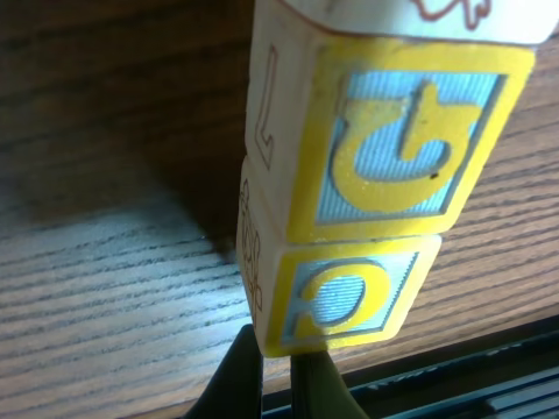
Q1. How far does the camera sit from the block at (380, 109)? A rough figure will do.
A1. Estimated at 2 inches.

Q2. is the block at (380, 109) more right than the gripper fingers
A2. Yes

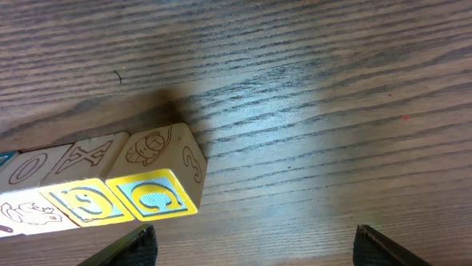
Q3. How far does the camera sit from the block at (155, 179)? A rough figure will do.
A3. Estimated at 4 inches.

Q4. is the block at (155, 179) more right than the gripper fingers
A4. No

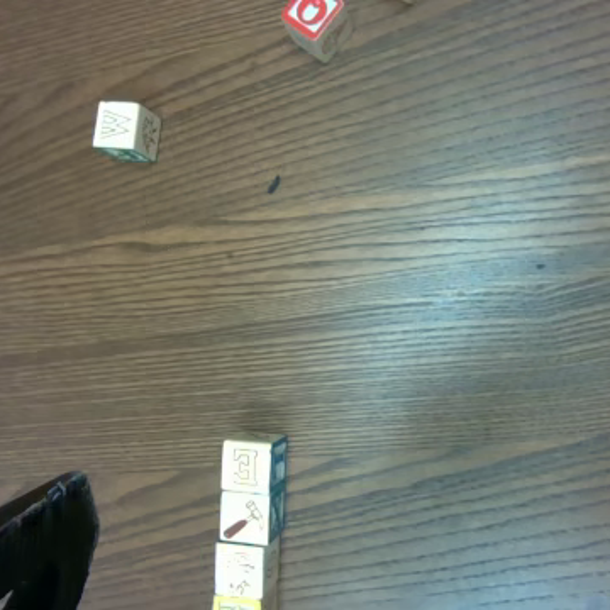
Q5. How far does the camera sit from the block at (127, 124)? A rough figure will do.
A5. Estimated at 14 inches.

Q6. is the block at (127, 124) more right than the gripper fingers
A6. No

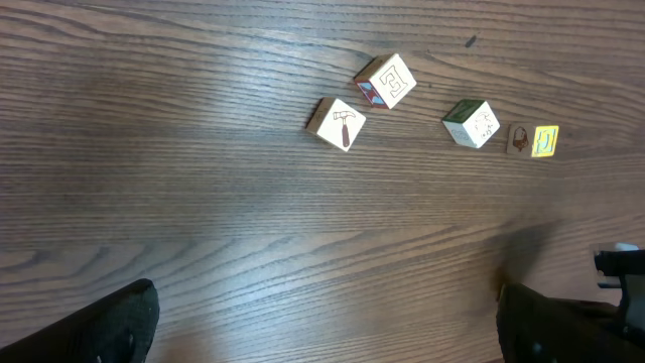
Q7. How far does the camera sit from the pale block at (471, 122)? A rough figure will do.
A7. Estimated at 11 inches.

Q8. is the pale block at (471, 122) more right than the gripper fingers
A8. Yes

